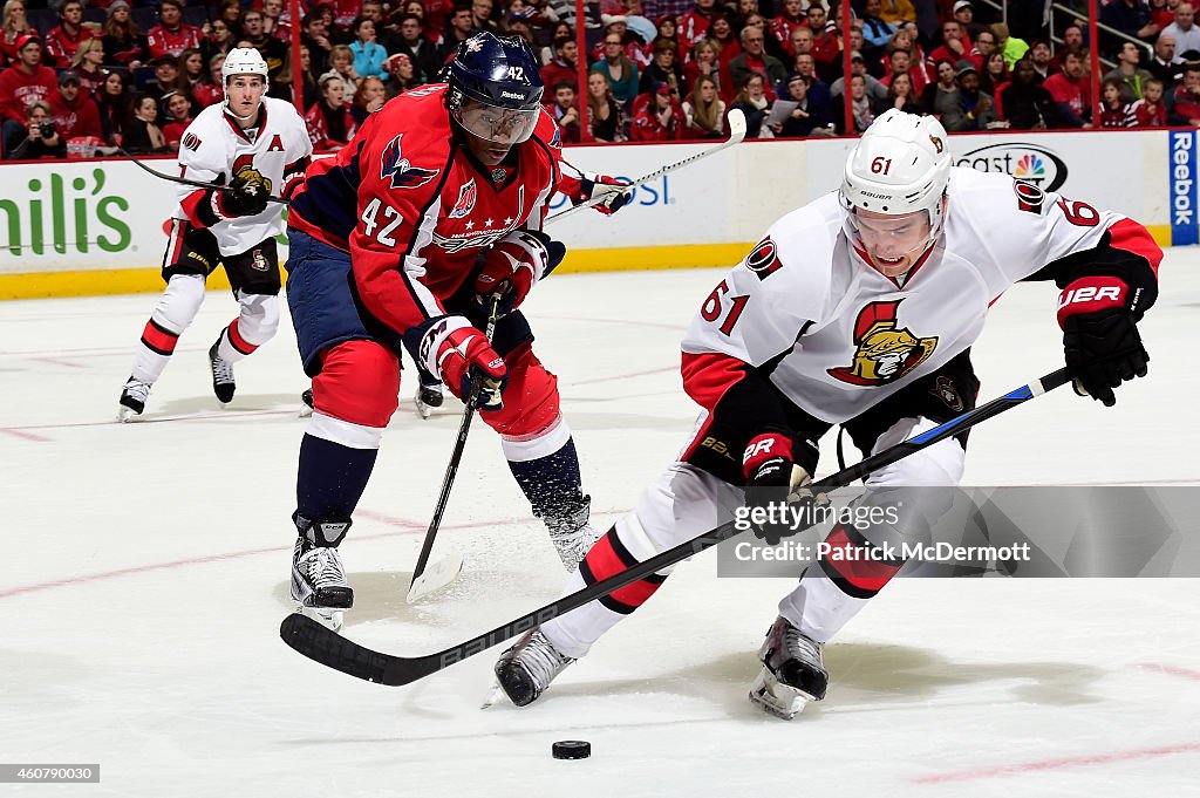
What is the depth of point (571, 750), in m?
4.430
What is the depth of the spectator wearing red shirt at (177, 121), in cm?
1896.9
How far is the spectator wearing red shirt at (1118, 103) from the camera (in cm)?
2143.7
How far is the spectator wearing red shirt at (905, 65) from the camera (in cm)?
2114.1
